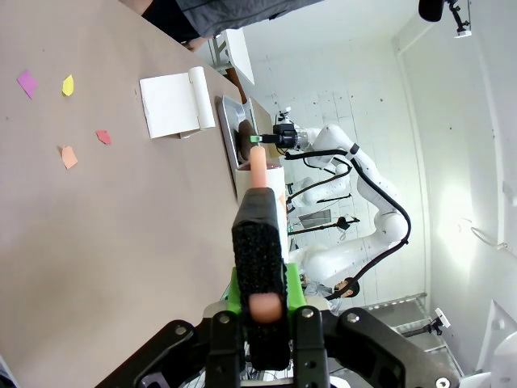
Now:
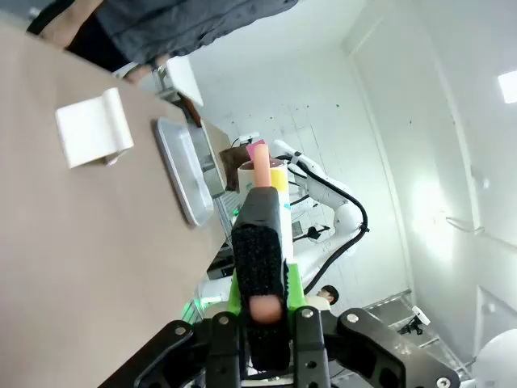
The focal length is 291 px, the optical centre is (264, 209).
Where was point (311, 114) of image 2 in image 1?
[354, 105]
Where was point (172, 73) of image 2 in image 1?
[230, 49]
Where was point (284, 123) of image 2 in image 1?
[326, 110]
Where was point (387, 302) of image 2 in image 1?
[401, 302]
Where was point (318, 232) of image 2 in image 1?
[348, 223]
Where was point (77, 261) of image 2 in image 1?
[154, 229]
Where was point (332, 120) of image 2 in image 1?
[374, 113]
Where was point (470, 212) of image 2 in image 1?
[496, 227]
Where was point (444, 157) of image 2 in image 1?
[479, 168]
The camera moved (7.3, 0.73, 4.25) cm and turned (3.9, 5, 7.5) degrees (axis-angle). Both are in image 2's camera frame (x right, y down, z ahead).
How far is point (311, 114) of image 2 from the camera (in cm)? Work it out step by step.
In image 1: (354, 105)
Lens distortion: too large to triangulate
Depth ≈ 386.1 cm
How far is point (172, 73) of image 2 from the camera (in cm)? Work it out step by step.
In image 1: (230, 49)
Lens distortion: too large to triangulate
Depth ≈ 125.5 cm
